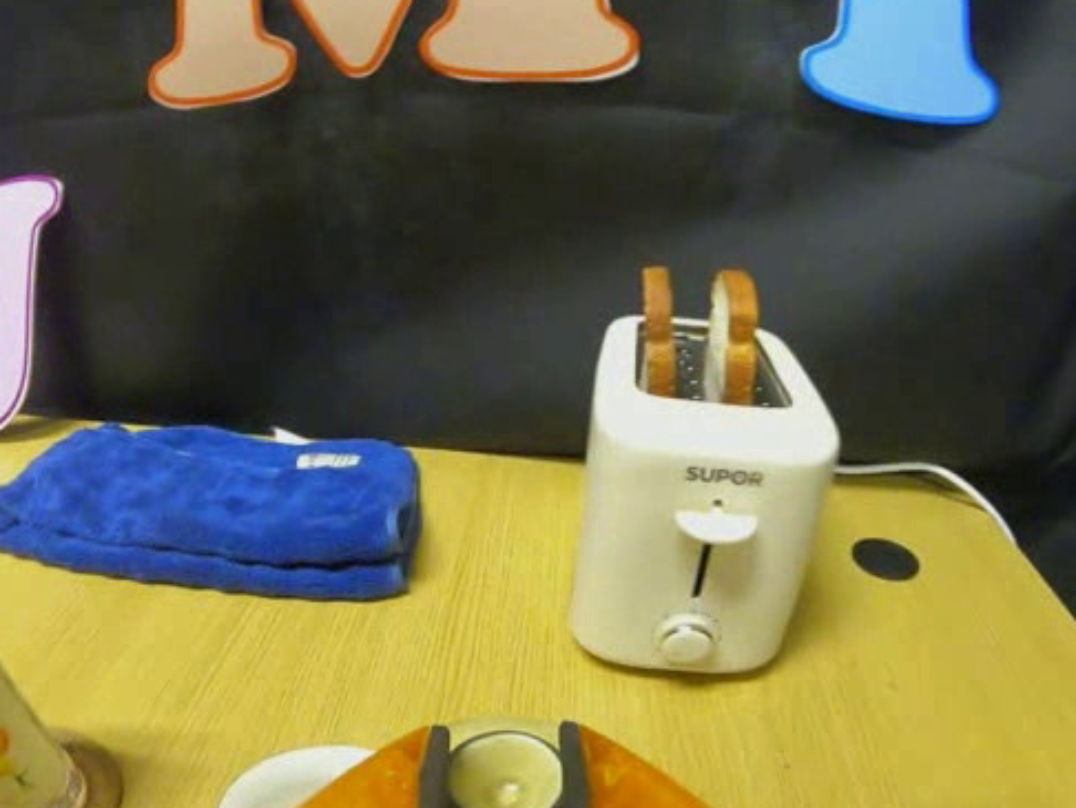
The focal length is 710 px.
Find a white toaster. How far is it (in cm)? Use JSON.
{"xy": [711, 472], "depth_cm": 31.8}
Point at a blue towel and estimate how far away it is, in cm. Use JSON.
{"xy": [189, 505], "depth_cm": 48.5}
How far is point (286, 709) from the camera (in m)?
0.352
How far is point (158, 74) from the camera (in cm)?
46.8
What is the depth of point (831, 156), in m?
0.466
